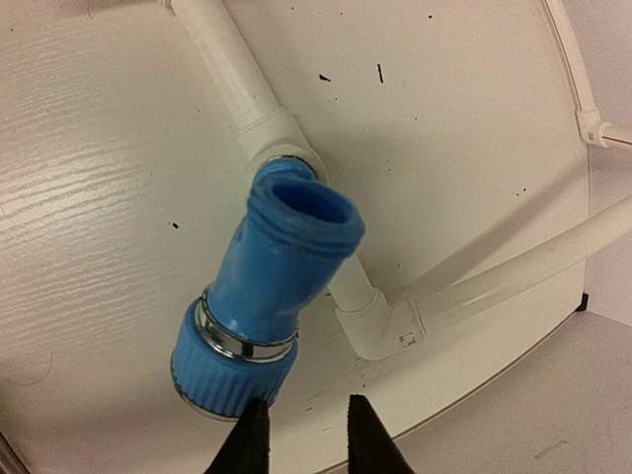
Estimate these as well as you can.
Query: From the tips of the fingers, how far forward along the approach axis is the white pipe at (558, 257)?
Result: It's 11.3 centimetres.
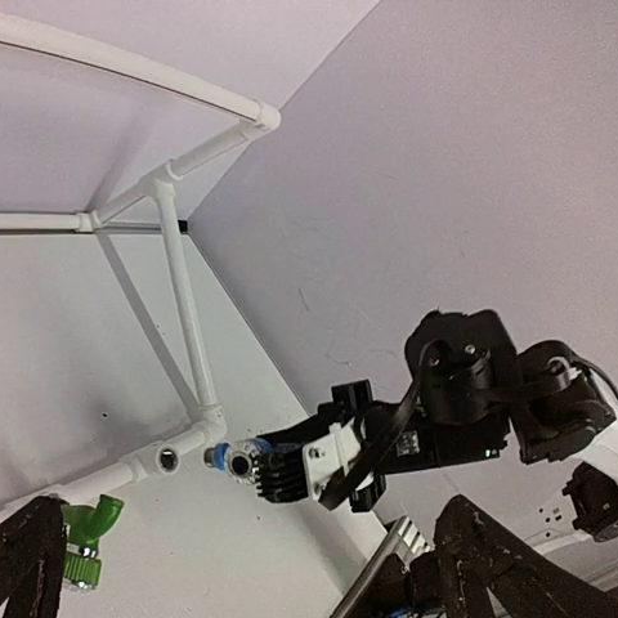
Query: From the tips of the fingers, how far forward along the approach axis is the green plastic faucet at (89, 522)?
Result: It's 12.8 centimetres.
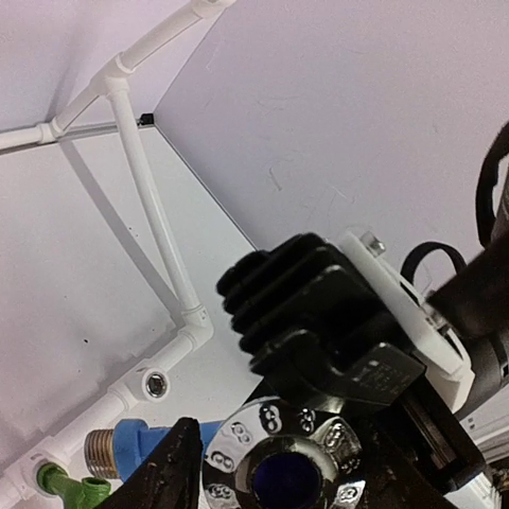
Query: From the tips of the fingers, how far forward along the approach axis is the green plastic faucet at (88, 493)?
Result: It's 2.6 centimetres.
